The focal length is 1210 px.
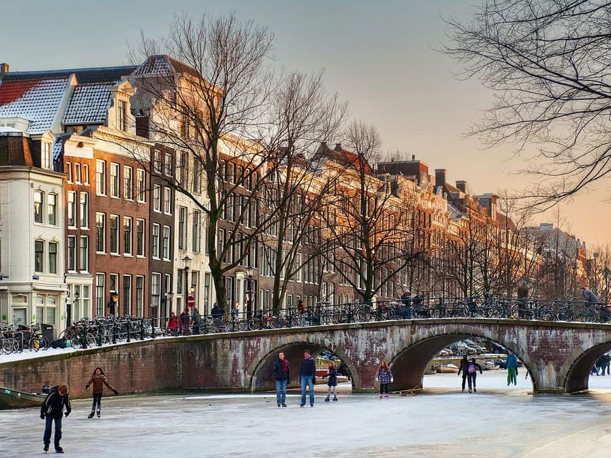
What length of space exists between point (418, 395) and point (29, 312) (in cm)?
1885

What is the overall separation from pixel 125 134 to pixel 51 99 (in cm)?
463

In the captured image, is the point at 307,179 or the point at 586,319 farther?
the point at 307,179

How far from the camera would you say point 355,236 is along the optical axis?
6373 cm

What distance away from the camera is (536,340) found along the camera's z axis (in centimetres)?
5004

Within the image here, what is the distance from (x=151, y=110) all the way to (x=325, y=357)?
21.3m

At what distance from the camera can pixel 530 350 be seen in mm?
50228

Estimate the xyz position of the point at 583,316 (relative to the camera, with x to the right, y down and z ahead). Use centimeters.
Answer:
(1139, 358, 4984)

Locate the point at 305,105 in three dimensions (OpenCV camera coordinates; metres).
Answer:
(0.00, -5.79, 56.89)

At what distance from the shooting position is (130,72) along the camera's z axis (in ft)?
222

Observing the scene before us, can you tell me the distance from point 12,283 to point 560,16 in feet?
141

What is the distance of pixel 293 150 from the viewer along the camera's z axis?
186 ft

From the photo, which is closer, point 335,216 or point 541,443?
point 541,443

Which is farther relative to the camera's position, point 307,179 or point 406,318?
point 307,179

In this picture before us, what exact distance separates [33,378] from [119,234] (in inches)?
824

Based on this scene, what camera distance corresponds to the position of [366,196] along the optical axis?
6853cm

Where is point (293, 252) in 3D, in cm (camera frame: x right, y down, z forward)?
(-59, 118, 6162)

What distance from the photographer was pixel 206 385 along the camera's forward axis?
2095 inches

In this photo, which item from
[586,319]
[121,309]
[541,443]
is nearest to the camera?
[541,443]

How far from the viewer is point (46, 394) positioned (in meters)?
39.2

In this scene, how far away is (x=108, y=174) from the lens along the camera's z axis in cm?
6164

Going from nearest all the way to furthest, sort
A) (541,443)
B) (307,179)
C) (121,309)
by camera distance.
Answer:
(541,443) → (121,309) → (307,179)

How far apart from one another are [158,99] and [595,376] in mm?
34897
